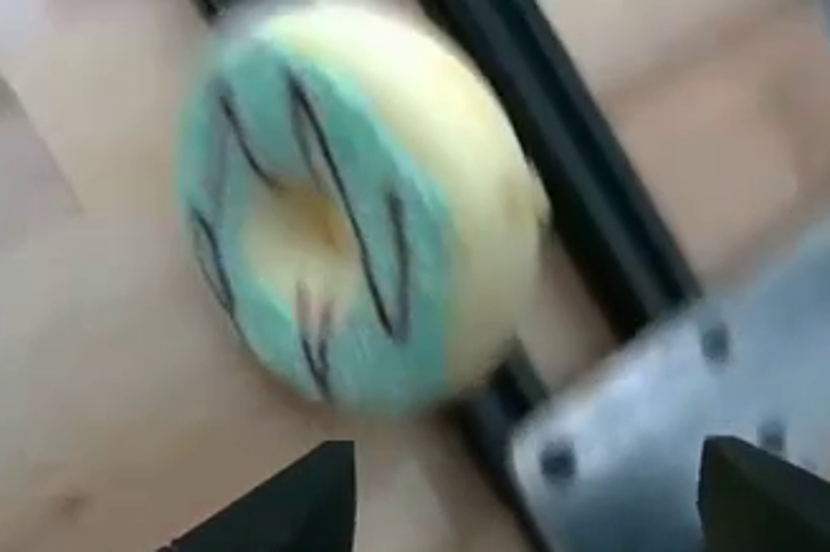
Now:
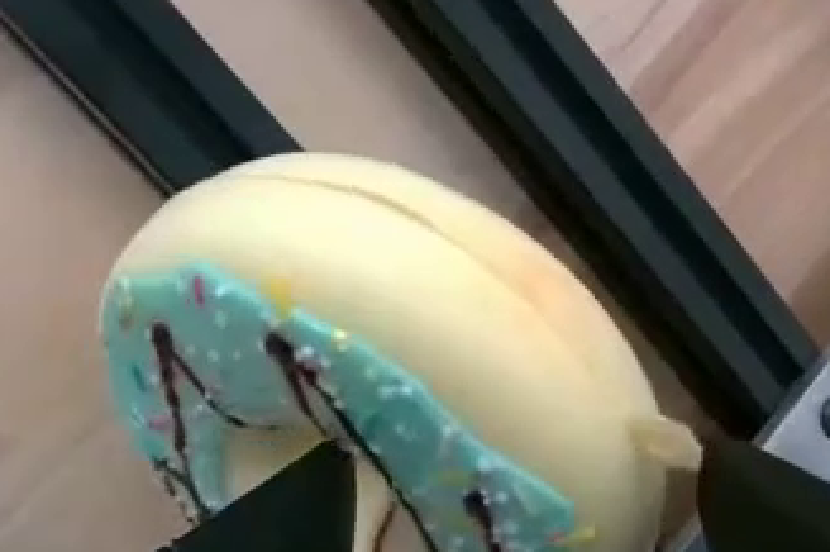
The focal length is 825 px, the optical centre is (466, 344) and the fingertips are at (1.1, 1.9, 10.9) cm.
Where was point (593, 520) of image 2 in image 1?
[469, 225]
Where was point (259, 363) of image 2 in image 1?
[280, 105]
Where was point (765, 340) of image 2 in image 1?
[658, 268]
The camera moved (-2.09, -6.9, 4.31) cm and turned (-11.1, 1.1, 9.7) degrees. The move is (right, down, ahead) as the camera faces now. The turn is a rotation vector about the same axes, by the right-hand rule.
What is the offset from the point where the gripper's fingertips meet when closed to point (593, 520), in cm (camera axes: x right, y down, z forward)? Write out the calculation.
In image 1: (469, 225)
Lens distortion: small
Without the rotation = (469, 225) rotated by (11.1, -1.1, -9.7) degrees = (418, 58)
Shift in y = 58 - 520 = -462 px
Pixels from centre = 58 - 344 = -286 px
Depth = (focal length × move down - pixels from centre × move ahead) / shift = (825 × (-6.9) - (-286) × 4.31) / (-462) = (-5692.5 - (-1232.66)) / (-462) = -4459.84 / (-462) = 9.7 cm
Right of the camera = (x - centre x) × depth / focal length = (593 - 466) × 9.7 / 825 = 1.5 cm
Down from the camera = (y - centre y) × depth / focal length = (520 - 344) × 9.7 / 825 = 2.1 cm
Offset = (right, down, depth) - fingertips = (1.5, 2.1, 9.7) - (1.1, 1.9, 10.9) = (0.4, 0.2, -1.2) cm
Between the fingers? yes
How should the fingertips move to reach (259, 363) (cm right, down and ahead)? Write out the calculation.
In image 1: (280, 105)
Lens distortion: small
Without the rotation = (280, 105) rotated by (11.1, -1.1, -9.7) degrees = (193, -41)
Shift in y = -41 - 363 = -404 px
Pixels from centre = -41 - 344 = -385 px
Depth = (focal length × move down - pixels from centre × move ahead) / shift = (825 × (-6.9) - (-385) × 4.31) / (-404) = (-5692.5 - (-1659.35)) / (-404) = -4033.15 / (-404) = 10.0 cm
Right of the camera = (x - centre x) × depth / focal length = (259 - 466) × 10.0 / 825 = -2.5 cm
Down from the camera = (y - centre y) × depth / focal length = (363 - 344) × 10.0 / 825 = 0.2 cm
Offset = (right, down, depth) - fingertips = (-2.5, 0.2, 10.0) - (1.1, 1.9, 10.9) = (-3.6, -1.7, -0.9) cm
Between the fingers? no
